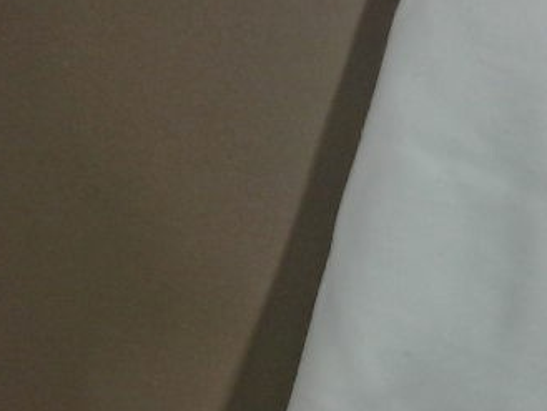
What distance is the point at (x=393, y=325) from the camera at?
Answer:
16.4 cm from the camera.
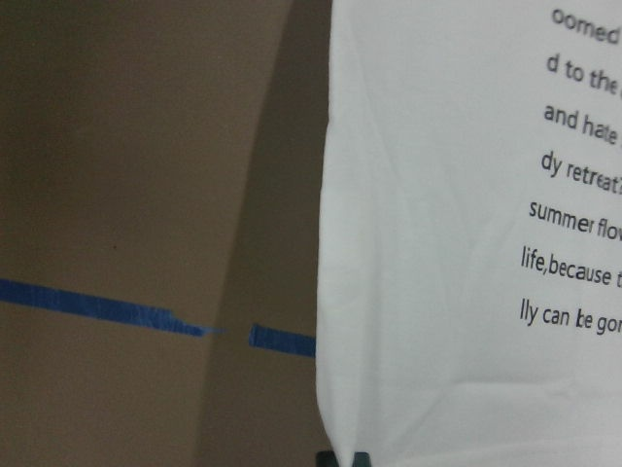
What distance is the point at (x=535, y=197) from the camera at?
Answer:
23.4 cm from the camera.
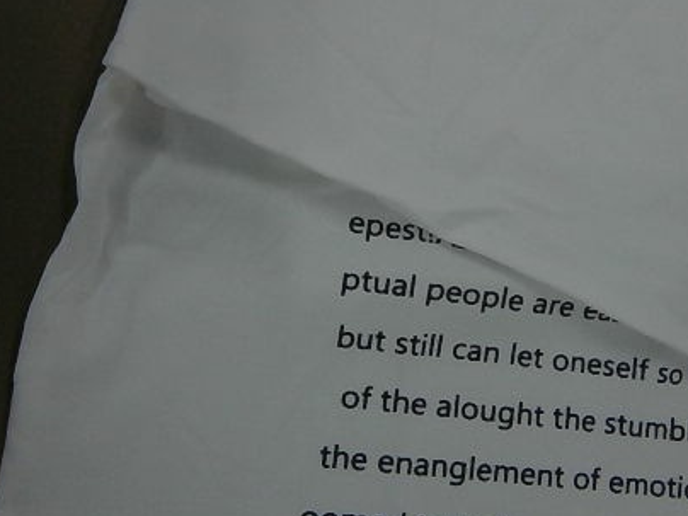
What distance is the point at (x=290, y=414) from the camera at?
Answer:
30.2 cm from the camera.
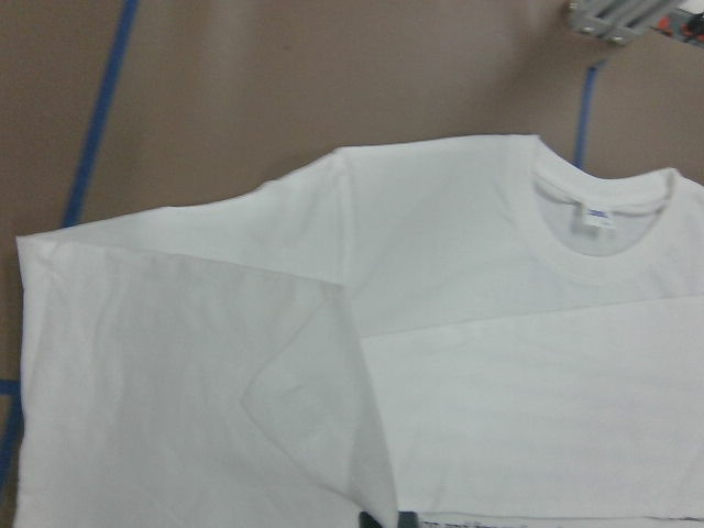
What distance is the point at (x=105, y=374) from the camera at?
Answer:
34.7 cm from the camera.
